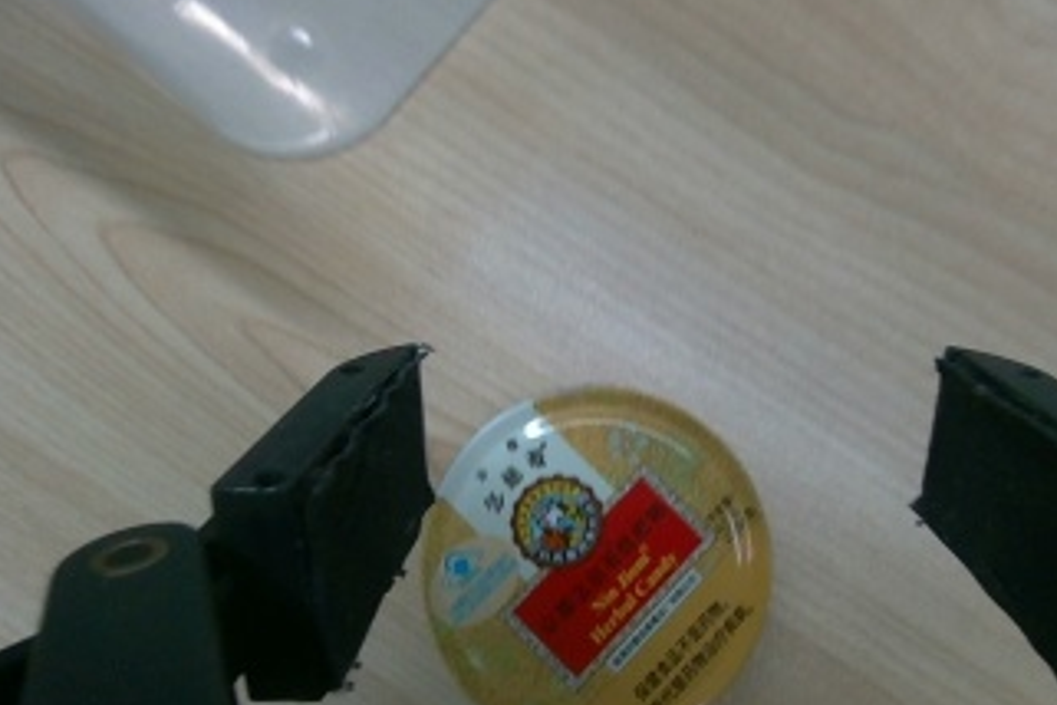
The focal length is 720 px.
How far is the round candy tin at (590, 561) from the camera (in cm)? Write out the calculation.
Physical size ≈ 6.7 cm
Endpoints: (426, 561), (768, 561)
Apparent size = 768 - 426 = 342 px
Depth = focal length · physical size / apparent size = 720 · 6.7 / 342 = 14.1 cm
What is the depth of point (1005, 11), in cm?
19.6
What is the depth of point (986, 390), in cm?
8.5
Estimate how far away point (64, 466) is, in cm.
15.4
